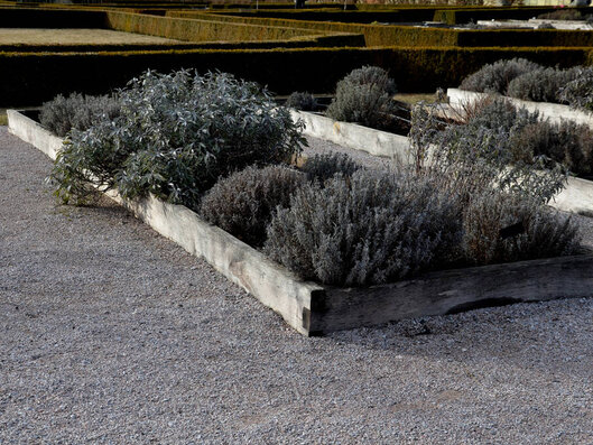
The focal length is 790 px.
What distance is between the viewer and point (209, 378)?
11.5 feet

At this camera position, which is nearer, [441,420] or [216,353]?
[441,420]

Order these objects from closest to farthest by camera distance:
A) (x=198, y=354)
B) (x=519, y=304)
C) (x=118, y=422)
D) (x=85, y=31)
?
(x=118, y=422) → (x=198, y=354) → (x=519, y=304) → (x=85, y=31)

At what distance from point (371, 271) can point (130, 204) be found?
274 centimetres

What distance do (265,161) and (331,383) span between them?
2.82 metres

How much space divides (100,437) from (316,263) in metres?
1.47

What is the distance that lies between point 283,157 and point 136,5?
113 ft

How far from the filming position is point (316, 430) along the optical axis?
3087mm

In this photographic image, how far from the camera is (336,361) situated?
3716mm

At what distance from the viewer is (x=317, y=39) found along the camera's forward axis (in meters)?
16.1

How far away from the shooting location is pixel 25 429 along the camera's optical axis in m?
3.06

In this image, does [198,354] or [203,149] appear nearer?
[198,354]

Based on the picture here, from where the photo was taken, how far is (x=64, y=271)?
4.92 m

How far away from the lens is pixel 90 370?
140 inches

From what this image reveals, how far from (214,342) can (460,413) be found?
1.28m

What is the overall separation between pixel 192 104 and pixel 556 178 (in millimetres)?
2723

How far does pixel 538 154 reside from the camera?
733 centimetres

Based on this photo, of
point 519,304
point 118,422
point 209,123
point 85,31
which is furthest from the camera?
point 85,31

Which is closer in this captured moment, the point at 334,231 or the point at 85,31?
the point at 334,231

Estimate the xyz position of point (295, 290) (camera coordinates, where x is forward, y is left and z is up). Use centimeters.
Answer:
(403, 1, -35)

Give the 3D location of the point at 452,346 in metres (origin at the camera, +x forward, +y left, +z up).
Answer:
(3.90, -0.77, -0.62)

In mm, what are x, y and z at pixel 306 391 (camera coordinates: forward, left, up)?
(3424, -44, -736)

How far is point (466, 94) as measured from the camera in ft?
36.3
